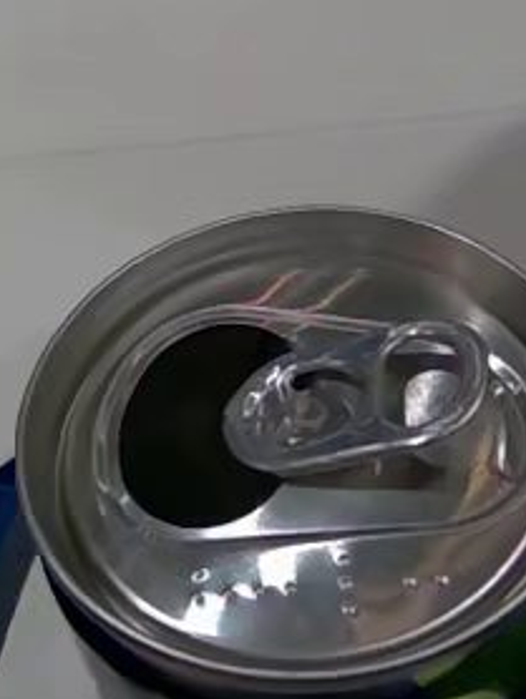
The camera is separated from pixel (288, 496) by 8.8 cm.
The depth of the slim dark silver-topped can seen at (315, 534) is 8.6 cm.
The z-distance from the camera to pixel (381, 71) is 30.9 cm.
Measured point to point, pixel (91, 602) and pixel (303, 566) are 1.7 cm apart.
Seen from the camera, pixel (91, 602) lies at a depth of 8.5 cm.
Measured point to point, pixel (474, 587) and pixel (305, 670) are 1.5 cm apart.
